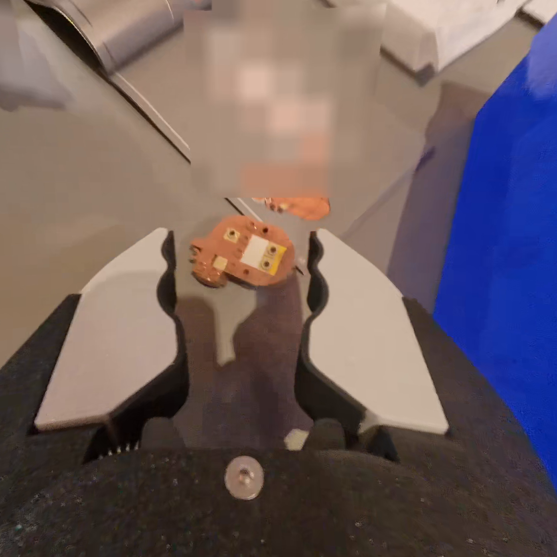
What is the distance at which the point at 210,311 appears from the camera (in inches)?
7.11

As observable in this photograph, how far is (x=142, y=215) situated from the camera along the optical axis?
0.186 metres

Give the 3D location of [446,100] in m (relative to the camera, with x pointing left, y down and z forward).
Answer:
(-0.116, -0.126, 0.232)

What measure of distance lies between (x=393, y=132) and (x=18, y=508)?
24.6 centimetres

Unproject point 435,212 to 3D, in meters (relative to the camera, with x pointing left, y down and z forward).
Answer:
(-0.096, -0.042, 0.211)

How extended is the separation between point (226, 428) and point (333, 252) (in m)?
0.112

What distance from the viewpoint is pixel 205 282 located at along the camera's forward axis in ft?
0.574

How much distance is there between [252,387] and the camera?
176mm

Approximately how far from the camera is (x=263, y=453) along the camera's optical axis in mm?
55

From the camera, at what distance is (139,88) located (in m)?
0.197

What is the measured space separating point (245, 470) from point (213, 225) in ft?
0.508

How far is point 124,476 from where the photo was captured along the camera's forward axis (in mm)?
49

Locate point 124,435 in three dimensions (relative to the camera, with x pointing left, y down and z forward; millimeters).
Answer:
(31, 31, 65)

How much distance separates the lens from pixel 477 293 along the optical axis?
156 millimetres

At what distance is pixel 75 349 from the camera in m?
0.071

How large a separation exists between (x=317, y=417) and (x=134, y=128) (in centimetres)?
20.6
